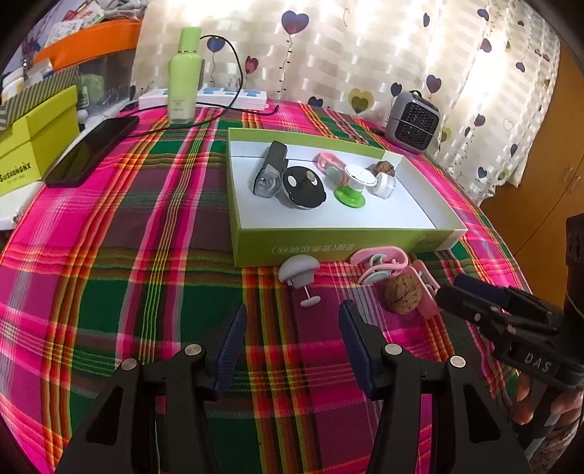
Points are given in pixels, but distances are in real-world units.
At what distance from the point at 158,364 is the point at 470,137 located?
1078 mm

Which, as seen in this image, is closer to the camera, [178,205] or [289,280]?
[289,280]

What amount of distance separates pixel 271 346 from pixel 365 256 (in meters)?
0.095

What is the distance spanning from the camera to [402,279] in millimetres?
143

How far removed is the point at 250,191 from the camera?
196 millimetres

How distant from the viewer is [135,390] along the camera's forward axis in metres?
0.046

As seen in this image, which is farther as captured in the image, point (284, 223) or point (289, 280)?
point (284, 223)

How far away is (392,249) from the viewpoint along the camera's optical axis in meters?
0.167

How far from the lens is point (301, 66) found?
1.415 feet

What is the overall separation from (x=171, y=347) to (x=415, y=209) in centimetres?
28.6

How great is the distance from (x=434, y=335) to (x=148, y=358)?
0.196 metres

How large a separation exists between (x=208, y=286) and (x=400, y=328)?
0.439 feet

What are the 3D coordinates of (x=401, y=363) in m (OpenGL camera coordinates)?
(0.039, -0.044, -0.063)

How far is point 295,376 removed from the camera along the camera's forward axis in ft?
0.344

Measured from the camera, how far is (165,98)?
31.4cm

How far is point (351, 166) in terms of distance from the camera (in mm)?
210

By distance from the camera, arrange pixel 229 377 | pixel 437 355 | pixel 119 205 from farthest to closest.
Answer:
pixel 119 205 > pixel 437 355 > pixel 229 377

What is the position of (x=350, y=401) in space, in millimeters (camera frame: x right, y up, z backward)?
(33, -91, -99)

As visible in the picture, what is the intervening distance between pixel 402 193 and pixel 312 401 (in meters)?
0.266

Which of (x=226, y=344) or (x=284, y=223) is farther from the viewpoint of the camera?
(x=284, y=223)

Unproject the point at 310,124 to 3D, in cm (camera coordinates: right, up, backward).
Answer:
(3.3, 20.5, -37.6)

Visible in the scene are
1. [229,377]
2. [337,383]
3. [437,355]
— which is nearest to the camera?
[229,377]

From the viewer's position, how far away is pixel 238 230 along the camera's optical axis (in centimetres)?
11.7
